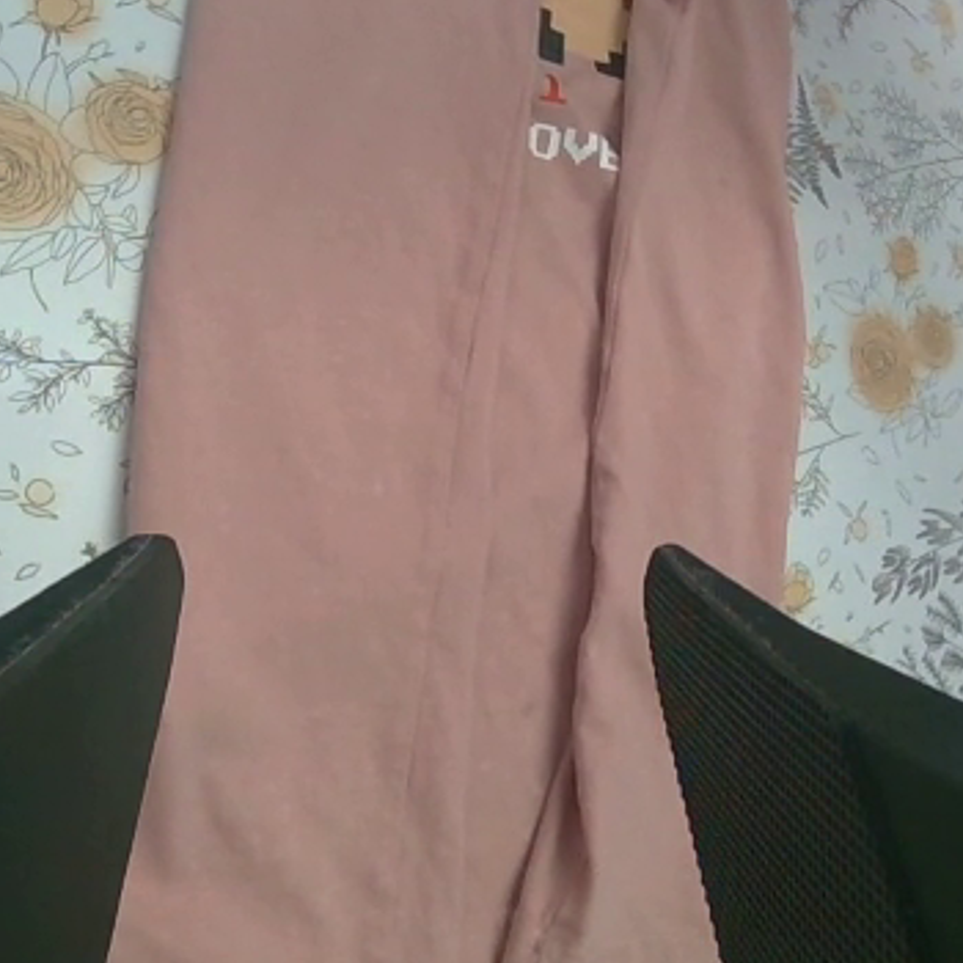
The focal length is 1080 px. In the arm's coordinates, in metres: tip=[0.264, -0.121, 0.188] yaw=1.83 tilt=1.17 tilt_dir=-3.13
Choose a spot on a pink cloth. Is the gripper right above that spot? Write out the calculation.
Pink cloth: at (463, 367)
Spot straight below the gripper: (94, 618)
Error right in the image ≈ 0.116 m
Error up in the image ≈ 0.087 m
Image right, in the arm's axes = (cos(yaw), sin(yaw)) = (cos(1.83), sin(1.83)) = (-0.256, 0.967)
Image up, in the arm's axes = (-sin(yaw), cos(yaw)) = (-0.967, -0.256)
Move = error right * image right + error up * image up = 0.116 * (-0.256, 0.967) + 0.087 * (-0.967, -0.256) = (-0.114, 0.090) m
Target = tip + move = (0.264, -0.121) + (-0.114, 0.090) = (0.150, -0.031) m
Length of the move = sqrt((-0.114)^2 + 0.090^2) = 0.145 m
Lined up (within 0.02 m)? 0.145 >= 0.02, so no
